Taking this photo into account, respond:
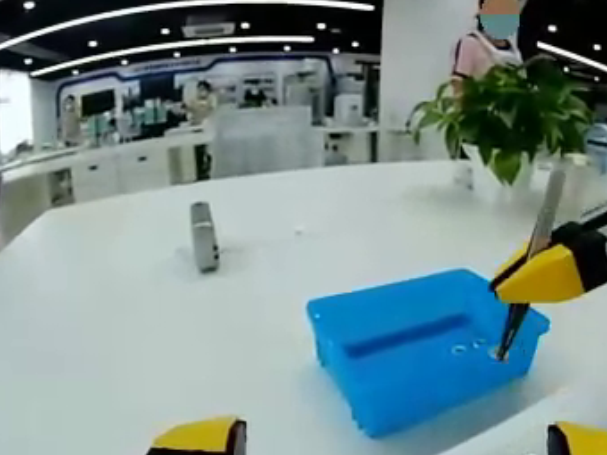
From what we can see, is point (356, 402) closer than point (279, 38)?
Yes

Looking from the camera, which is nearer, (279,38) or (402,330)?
(402,330)

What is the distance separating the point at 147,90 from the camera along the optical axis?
478.5cm

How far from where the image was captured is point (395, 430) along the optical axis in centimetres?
22.6

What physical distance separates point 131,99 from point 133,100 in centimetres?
4.8

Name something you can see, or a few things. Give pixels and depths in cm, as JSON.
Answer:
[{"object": "container", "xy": [416, 347], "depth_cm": 31.2}, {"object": "potted plant", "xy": [506, 120], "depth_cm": 59.2}]

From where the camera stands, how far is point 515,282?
175 millimetres

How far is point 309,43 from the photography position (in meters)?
4.83

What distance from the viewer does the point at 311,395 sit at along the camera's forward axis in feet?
0.90

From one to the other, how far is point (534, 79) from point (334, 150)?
3088mm

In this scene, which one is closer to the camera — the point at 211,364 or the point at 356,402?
the point at 356,402

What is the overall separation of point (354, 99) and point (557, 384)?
11.311 feet

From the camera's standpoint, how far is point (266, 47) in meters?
4.85

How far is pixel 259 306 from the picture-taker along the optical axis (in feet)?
1.35

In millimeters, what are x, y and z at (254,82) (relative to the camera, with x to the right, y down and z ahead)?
(-757, -1972, 4951)

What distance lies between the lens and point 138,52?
4.73 m

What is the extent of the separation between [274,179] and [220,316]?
69.1cm

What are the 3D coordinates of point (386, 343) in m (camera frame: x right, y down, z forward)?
(0.072, 0.104, 0.320)
